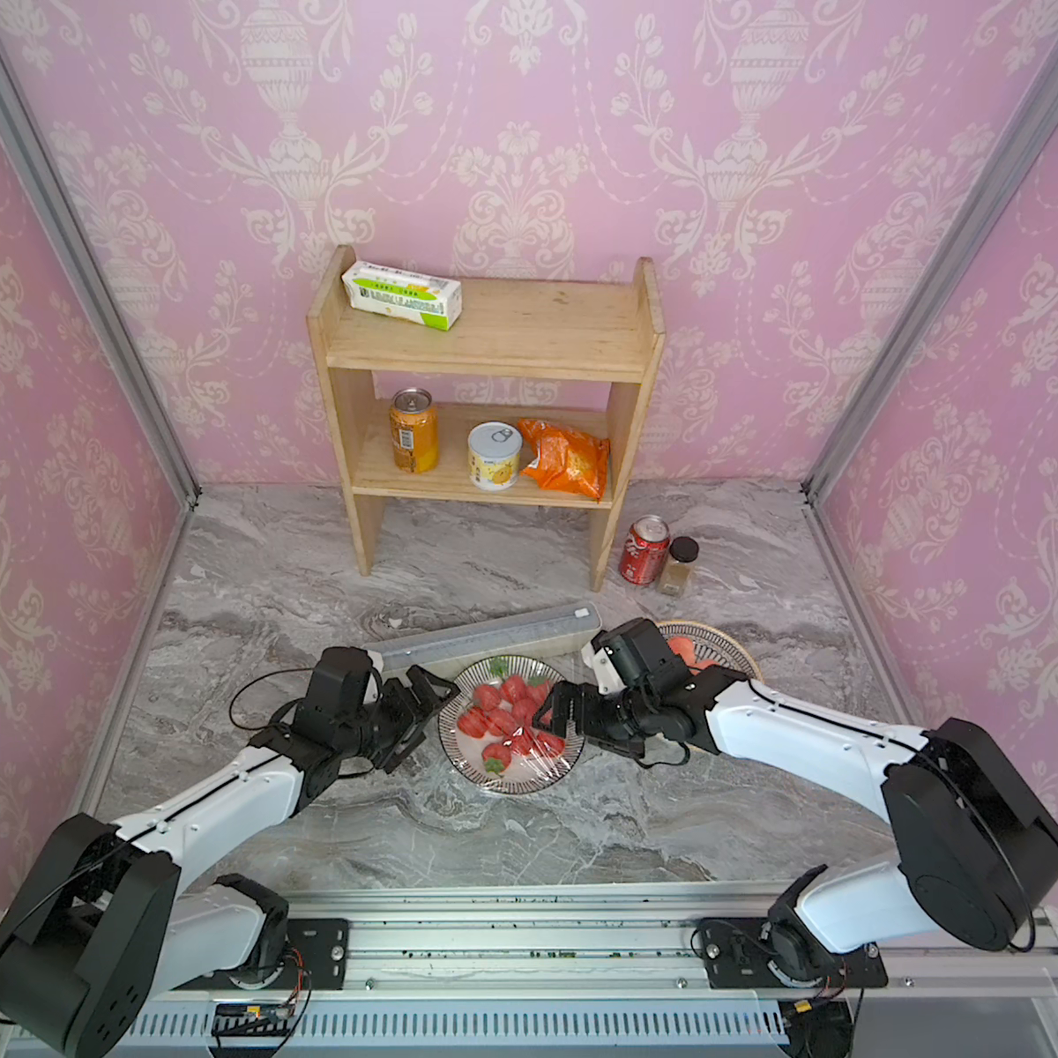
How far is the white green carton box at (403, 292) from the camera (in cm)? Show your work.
True size: about 15.5 cm
Opposite edges: (343, 278), (463, 306)
Size in the image = sqrt((463 - 343)^2 + (306 - 278)^2) = 123 px
Focal length: about 650 px
Distance = focal length * true size / size in the image = 650 * 15.5 / 123 = 81.9 cm
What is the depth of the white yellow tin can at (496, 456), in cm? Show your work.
True size: about 9.9 cm
Opposite edges: (496, 420), (496, 491)
Size in the image = 491 - 420 = 71 px
Distance = focal length * true size / size in the image = 650 * 9.9 / 71 = 90.6 cm
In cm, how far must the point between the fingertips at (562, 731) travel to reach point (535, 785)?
7.9
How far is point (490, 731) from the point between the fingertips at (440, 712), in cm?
8.2
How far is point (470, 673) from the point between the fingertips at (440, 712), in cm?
9.7
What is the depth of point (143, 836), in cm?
46.6
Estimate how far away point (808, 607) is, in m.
1.065
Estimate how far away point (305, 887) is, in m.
0.807
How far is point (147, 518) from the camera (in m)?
1.145
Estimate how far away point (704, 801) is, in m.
0.866
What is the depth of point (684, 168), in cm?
83.4
